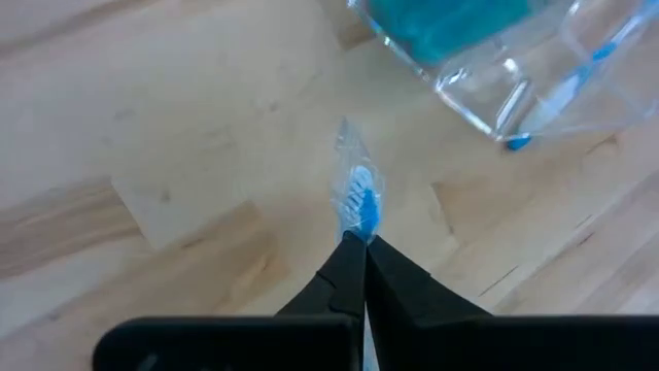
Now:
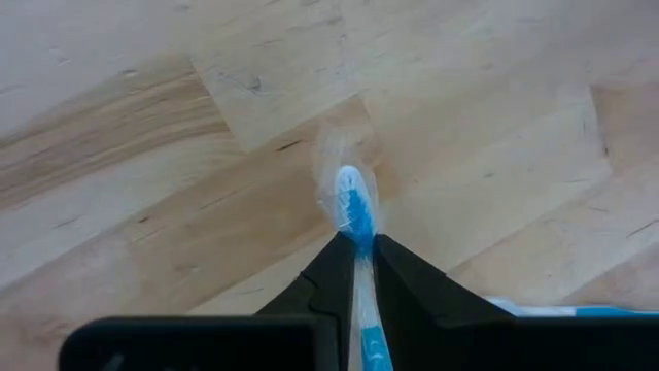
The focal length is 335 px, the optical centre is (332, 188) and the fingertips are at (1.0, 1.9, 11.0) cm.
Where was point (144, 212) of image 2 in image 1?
[58, 310]
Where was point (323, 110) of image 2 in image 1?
[222, 213]
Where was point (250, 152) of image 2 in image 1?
[160, 249]
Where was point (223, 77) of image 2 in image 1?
[137, 191]
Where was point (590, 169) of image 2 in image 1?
[441, 245]
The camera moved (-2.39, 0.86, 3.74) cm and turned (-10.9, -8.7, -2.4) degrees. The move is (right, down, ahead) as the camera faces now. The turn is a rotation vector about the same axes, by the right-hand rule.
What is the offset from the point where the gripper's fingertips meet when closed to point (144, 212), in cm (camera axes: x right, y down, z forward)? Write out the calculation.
Same point in image 1: (58, 310)
Lens distortion: small
Without the rotation = (58, 310) rotated by (10.9, 8.7, 2.4) degrees = (140, 225)
Parallax in y = 225 − 212 = 13 px
Pixels from centre = 225 − 188 = 37 px
Depth = (focal length × move down − pixels from centre × move ahead) / parallax = (335 × 0.86 − 37 × 3.74) / 13 = (288.1 − 138.38) / 13 = 149.72 / 13 = 11.5 cm
Right of the camera = (x − centre x) × depth / focal length = (144 − 332) × 11.5 / 335 = -6.5 cm
Down from the camera = (y − centre y) × depth / focal length = (212 − 188) × 11.5 / 335 = 0.8 cm
From the fingertips = (right, down, depth) − fingertips = (-6.5, 0.8, 11.5) − (1.0, 1.9, 11.0) = (-7.5, -1.1, 0.5) cm
Would closing now pinch that exact spot? no
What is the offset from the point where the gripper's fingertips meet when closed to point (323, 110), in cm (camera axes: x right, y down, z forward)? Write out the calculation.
Same point in image 1: (222, 213)
Lens distortion: small
Without the rotation = (222, 213) rotated by (10.9, 8.7, 2.4) degrees = (276, 146)
Parallax in x = 276 − 323 = -47 px
Pixels from centre = 276 − 332 = -56 px
Depth = (focal length × move right − pixels from centre × move ahead) / parallax = (335 × (-2.39) − (-56) × 3.74) / (-47) = (-800.65 − (-209.44)) / (-47) = -591.21 / (-47) = 12.6 cm
Right of the camera = (x − centre x) × depth / focal length = (323 − 332) × 12.6 / 335 = -0.3 cm
Down from the camera = (y − centre y) × depth / focal length = (110 − 188) × 12.6 / 335 = -2.9 cm
From the fingertips = (right, down, depth) − fingertips = (-0.3, -2.9, 12.6) − (1.0, 1.9, 11.0) = (-1.3, -4.8, 1.6) cm
Would closing now pinch that exact spot? no
